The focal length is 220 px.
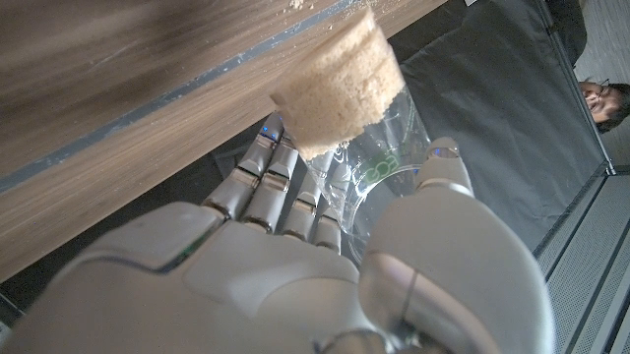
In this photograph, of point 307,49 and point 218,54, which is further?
point 307,49

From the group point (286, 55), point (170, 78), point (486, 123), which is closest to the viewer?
point (170, 78)

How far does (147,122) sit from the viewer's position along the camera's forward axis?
202 mm

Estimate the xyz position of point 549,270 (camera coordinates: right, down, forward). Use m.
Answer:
(1.545, 0.534, 1.464)

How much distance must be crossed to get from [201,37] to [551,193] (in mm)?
1209

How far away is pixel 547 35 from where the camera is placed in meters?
0.868

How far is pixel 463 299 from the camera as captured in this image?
47 mm

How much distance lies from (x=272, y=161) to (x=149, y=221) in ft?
0.211

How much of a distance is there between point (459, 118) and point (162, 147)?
781 mm

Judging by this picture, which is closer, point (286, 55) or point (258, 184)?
point (258, 184)

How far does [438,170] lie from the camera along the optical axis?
0.290ft

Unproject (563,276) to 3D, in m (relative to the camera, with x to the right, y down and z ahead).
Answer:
(1.577, 0.550, 1.411)

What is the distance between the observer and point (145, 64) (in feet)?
0.462

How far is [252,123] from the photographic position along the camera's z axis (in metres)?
0.467

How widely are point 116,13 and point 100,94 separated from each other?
0.061 meters

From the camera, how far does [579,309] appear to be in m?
1.252

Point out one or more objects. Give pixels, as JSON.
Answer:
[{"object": "sugar cup", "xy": [369, 147]}]

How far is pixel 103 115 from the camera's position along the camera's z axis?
15.7cm
